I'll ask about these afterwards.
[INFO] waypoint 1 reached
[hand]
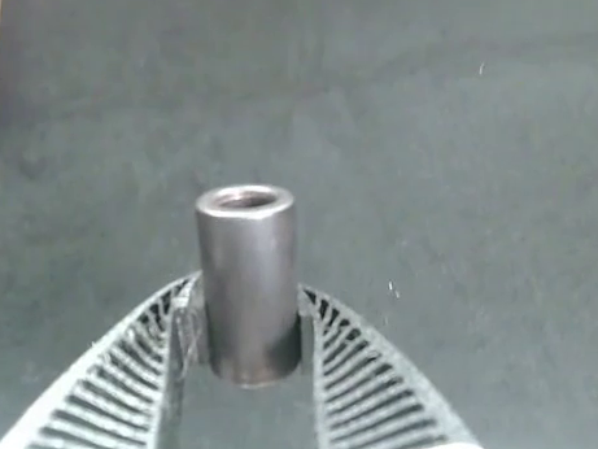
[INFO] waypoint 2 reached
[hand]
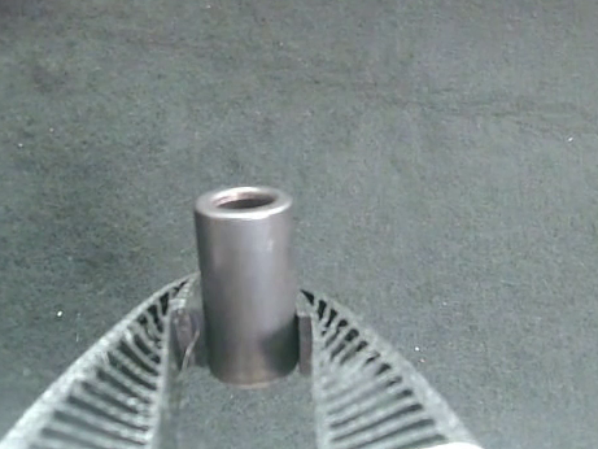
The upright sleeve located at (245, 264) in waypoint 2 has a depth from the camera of 10.9 cm.
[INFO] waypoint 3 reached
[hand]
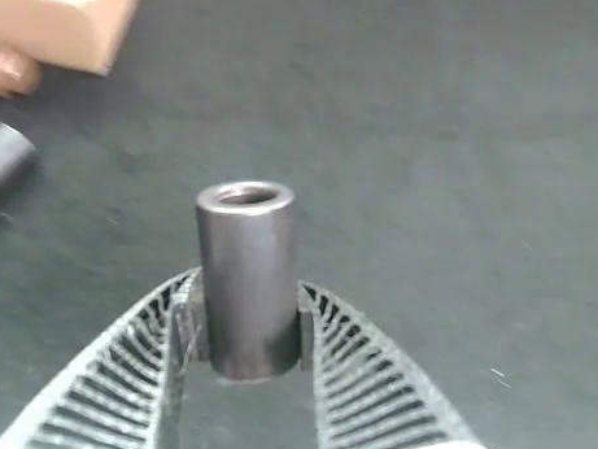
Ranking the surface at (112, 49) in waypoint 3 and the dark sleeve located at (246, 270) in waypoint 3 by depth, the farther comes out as the surface at (112, 49) in waypoint 3.
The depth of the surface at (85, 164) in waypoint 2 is 19.8 cm.
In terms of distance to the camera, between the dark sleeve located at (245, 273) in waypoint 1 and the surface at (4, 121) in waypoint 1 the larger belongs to the surface at (4, 121) in waypoint 1.
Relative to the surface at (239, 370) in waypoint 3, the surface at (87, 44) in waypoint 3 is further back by 11.3 cm.
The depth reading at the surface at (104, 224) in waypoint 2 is 19.3 cm.
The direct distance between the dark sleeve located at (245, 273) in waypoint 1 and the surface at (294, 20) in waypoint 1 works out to 22.0 cm.
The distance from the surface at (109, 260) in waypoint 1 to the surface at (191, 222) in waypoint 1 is 3.7 cm.
